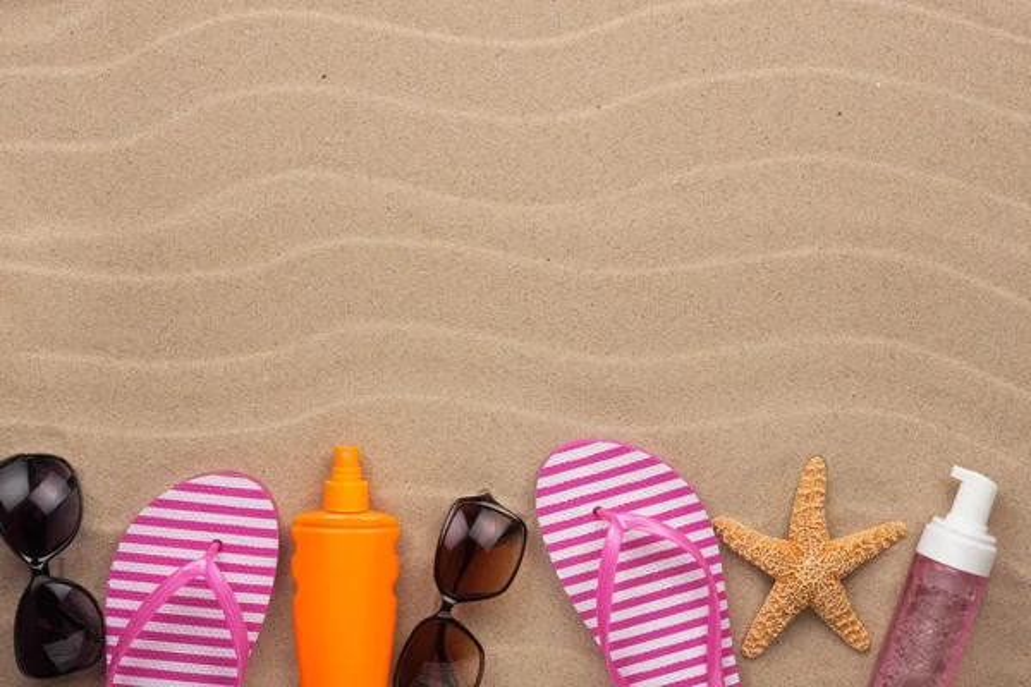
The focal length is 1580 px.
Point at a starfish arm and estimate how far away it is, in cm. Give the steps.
Location: (810, 507)
Opposite edges: (806, 552), (815, 457)
Size in pixels = √((815 − 806)² + (552 − 457)²) = 95 px
Physical size ≈ 5.7 cm
Depth = focal length × physical size / size in pixels = 1580 × 5.7 / 95 = 94.8 cm
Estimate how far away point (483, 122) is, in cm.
94.9
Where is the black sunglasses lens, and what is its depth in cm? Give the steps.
Location: (57, 629)
Opposite edges: (50, 675), (62, 581)
Size in pixels = √((62 − 50)² + (675 − 581)²) = 95 px
Physical size ≈ 5.6 cm
Depth = focal length × physical size / size in pixels = 1580 × 5.6 / 95 = 93.1 cm
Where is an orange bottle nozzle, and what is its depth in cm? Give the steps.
Location: (346, 483)
Opposite edges: (346, 512), (347, 447)
Size in pixels = √((347 − 346)² + (512 − 447)²) = 65 px
Physical size ≈ 3.8 cm
Depth = focal length × physical size / size in pixels = 1580 × 3.8 / 65 = 92.4 cm
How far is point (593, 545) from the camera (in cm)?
95.3
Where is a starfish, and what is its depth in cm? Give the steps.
Location: (806, 565)
Opposite edges: (758, 655), (825, 462)
Size in pixels = √((825 − 758)² + (655 − 462)²) = 204 px
Physical size ≈ 12.2 cm
Depth = focal length × physical size / size in pixels = 1580 × 12.2 / 204 = 94.5 cm
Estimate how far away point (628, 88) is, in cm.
95.2
